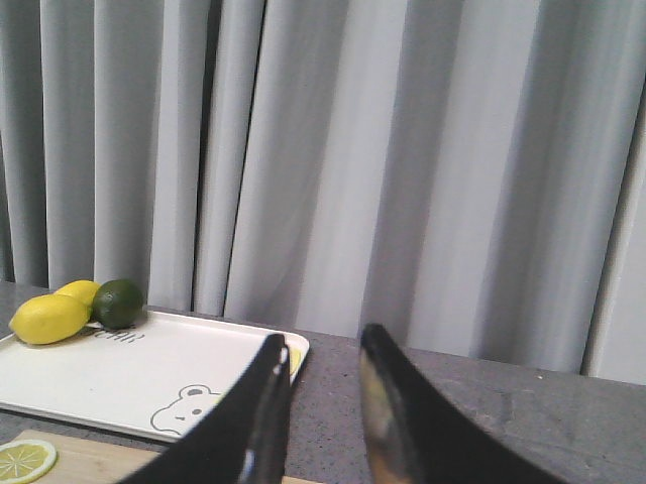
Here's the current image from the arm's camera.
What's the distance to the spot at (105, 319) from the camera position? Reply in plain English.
Measured from the camera, the spot at (105, 319) is 68.4 cm away.
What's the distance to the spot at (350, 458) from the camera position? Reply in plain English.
Measured from the camera, the spot at (350, 458) is 49.3 cm away.
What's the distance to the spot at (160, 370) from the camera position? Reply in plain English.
Measured from the camera, the spot at (160, 370) is 61.6 cm away.
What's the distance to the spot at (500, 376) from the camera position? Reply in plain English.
Measured from the camera, the spot at (500, 376) is 68.9 cm away.
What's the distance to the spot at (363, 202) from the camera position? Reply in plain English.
Measured from the camera, the spot at (363, 202) is 73.8 cm away.
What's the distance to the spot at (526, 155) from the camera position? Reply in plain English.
Measured from the camera, the spot at (526, 155) is 69.2 cm away.
